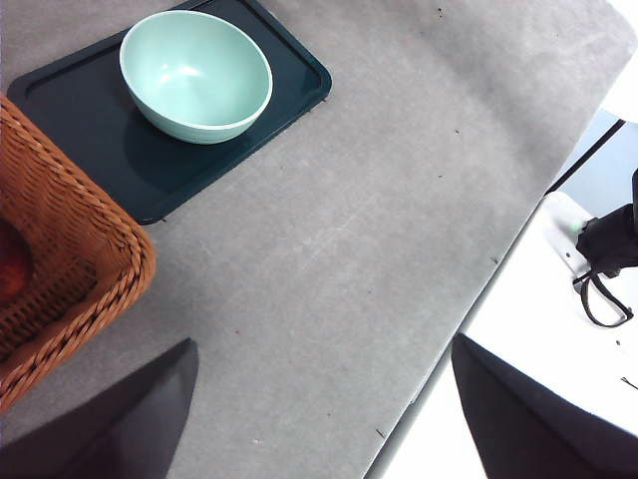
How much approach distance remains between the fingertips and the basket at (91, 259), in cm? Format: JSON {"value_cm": 19.4}
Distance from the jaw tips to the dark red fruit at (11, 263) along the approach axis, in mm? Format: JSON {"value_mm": 146}
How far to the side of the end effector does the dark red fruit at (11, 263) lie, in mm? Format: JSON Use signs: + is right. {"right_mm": -190}
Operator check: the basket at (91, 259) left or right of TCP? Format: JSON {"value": "left"}
